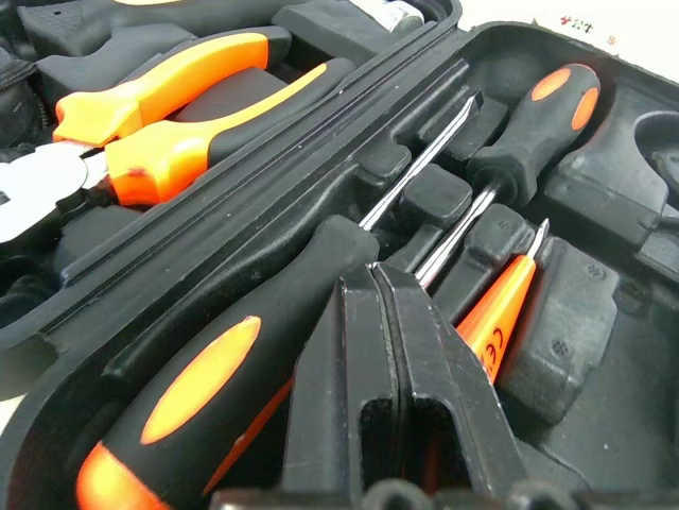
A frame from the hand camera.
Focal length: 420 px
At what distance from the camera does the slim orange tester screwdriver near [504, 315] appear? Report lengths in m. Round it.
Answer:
0.10
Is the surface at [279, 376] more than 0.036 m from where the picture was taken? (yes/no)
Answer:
yes
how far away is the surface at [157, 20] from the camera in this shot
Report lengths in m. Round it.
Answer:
0.16
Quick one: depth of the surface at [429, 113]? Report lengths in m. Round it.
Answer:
0.15
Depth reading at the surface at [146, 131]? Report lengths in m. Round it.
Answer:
0.11
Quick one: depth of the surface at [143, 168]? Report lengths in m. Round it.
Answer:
0.11
